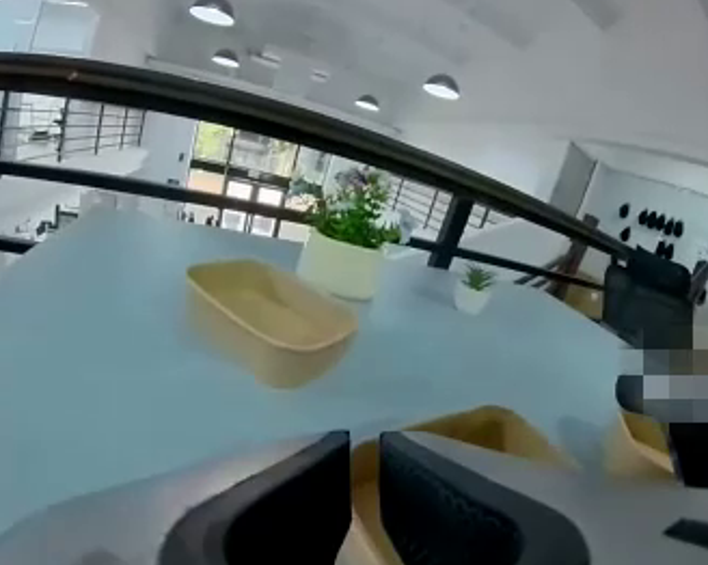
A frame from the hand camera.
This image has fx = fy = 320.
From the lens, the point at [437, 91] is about 4.0 m away.
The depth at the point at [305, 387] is 0.3 m.
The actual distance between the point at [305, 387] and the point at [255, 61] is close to 6.6 m.
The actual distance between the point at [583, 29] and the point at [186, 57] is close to 6.4 m.
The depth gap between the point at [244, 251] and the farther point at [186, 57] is 4.5 m.
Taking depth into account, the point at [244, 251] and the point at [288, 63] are 6.2 m apart.
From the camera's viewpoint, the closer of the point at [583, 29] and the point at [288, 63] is the point at [583, 29].
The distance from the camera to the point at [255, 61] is 5.2 m.
